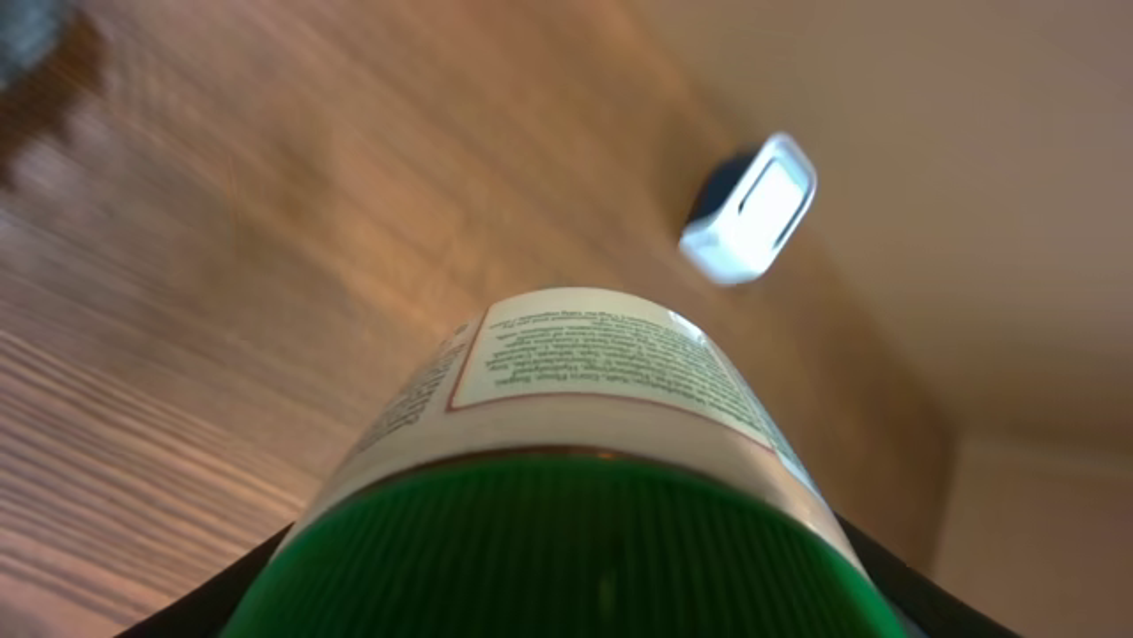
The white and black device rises 9.1 cm from the table.
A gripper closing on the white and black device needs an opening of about 10.4 cm.
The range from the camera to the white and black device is 55.8 cm.
